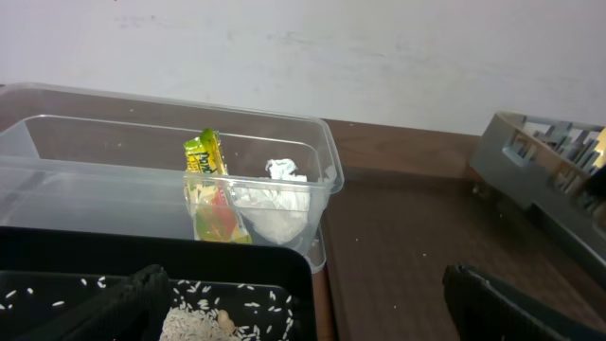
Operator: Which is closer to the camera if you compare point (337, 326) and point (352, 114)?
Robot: Of point (337, 326) and point (352, 114), the shallower in depth is point (337, 326).
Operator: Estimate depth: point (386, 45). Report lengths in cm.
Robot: The distance between the lens and point (386, 45) is 56.0 centimetres.
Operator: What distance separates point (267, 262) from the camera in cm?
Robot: Looking through the camera, point (267, 262) is about 26.7 centimetres away.
